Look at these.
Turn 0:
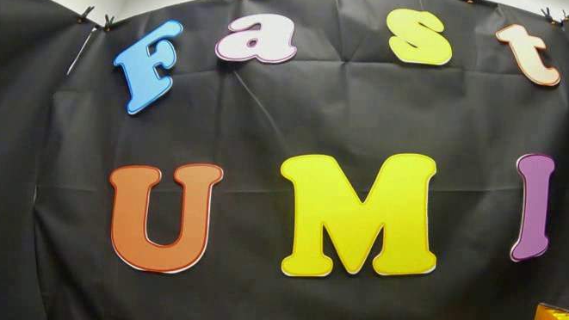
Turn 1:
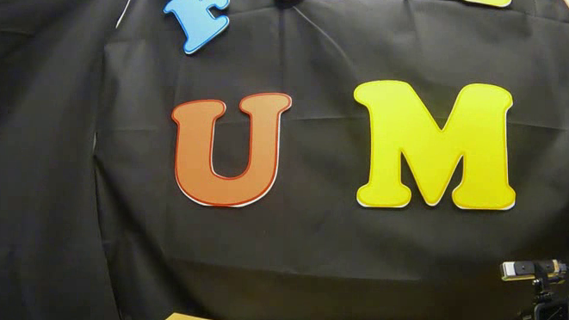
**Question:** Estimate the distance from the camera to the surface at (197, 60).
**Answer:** 57.9 cm.

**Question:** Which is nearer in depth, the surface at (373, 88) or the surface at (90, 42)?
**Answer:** The surface at (373, 88).

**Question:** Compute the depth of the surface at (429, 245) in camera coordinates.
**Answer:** 46.3 cm.

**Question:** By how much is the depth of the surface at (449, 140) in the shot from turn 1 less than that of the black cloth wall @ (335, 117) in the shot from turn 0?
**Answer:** 12.2 cm.

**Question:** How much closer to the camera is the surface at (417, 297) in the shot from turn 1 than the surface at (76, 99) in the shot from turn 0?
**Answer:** 14.4 cm.

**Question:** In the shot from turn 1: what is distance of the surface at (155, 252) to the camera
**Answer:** 59.2 cm.

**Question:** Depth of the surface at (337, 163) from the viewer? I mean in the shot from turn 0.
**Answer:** 55.0 cm.

